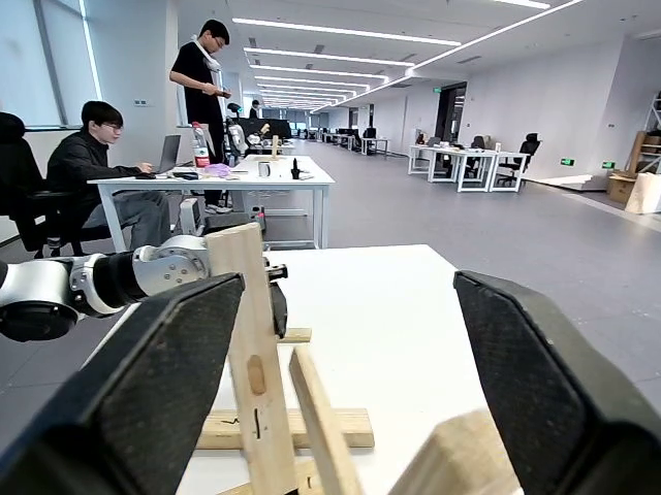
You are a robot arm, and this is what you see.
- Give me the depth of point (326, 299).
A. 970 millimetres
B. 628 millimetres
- B
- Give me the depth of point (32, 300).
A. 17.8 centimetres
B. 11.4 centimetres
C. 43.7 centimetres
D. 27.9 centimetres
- D
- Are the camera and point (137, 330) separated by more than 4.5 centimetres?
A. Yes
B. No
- A
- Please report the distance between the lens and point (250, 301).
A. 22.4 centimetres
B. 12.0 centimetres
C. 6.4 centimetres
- A
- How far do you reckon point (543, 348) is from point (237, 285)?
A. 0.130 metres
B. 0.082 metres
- B
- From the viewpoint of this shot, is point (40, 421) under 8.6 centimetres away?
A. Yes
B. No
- A
